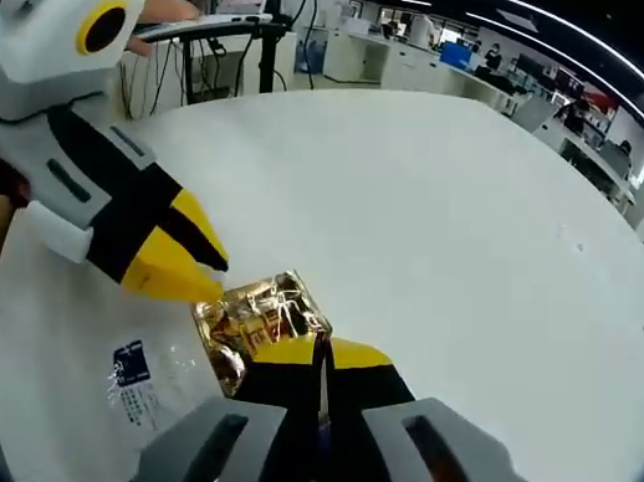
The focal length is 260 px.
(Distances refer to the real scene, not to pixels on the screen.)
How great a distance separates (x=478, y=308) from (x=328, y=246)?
0.373 ft

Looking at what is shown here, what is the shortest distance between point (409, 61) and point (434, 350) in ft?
9.03

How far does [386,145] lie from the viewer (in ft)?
0.98

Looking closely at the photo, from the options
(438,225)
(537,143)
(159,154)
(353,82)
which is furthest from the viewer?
(353,82)

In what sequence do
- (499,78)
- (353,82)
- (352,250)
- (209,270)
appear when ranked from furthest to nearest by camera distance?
(353,82), (499,78), (352,250), (209,270)

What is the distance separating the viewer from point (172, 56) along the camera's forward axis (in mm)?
1110

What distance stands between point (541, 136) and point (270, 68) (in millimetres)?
1907

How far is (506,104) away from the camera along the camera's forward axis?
381.2 centimetres

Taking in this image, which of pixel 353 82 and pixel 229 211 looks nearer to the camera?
pixel 229 211

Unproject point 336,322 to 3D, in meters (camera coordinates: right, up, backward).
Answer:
(0.008, -0.045, -0.140)

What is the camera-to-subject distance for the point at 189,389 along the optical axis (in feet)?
0.33

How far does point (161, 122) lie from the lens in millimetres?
281

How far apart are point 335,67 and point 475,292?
11.748 ft

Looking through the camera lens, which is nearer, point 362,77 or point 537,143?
point 537,143

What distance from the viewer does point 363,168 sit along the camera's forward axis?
253mm

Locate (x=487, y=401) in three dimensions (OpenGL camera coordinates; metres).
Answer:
(0.095, -0.096, -0.109)

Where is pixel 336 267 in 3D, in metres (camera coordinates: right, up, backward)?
(0.009, -0.017, -0.165)

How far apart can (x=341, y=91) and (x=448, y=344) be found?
46.7cm

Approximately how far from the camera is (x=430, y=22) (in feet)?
9.95

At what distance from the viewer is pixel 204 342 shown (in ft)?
0.39

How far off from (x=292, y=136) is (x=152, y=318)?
0.24 meters

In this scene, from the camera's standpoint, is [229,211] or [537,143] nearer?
[229,211]

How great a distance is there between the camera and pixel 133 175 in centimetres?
10.9
